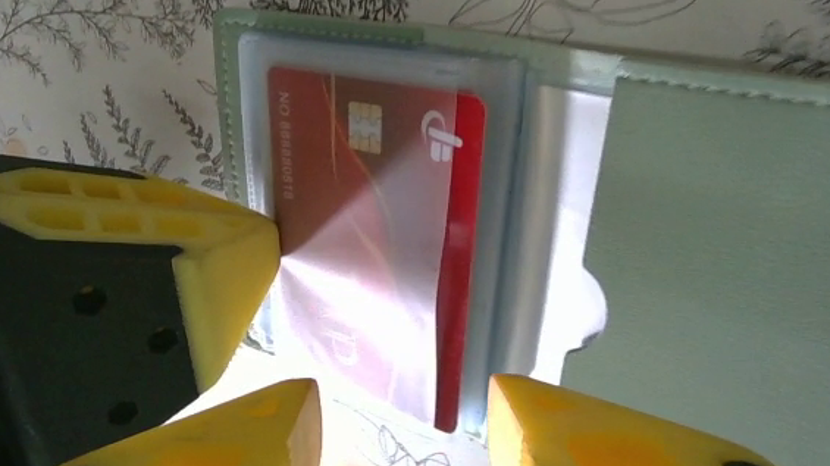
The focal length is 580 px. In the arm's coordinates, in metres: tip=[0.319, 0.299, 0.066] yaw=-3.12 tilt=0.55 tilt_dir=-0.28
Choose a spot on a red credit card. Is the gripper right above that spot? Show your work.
Red credit card: pixel (375, 159)
Where the gripper would land: (498, 295)
Error right in the picture ≈ -0.027 m
Error up in the picture ≈ 0.031 m
Picture right, in the arm's axes = (cos(yaw), sin(yaw)) = (cos(-3.12), sin(-3.12)) = (-1.000, -0.022)
Picture up, in the arm's axes = (-sin(yaw), cos(yaw)) = (0.022, -1.000)
Move = error right · picture right + error up · picture up = -0.027 · (-1.000, -0.022) + 0.031 · (0.022, -1.000) = (0.028, -0.030) m
Goal = tip + move = (0.319, 0.299) + (0.028, -0.030) = (0.347, 0.269) m
Distance to move = √(0.028² + (-0.030)²) = 0.041 m
Lined up (within 0.02 m)? 0.041 ≥ 0.02, so no
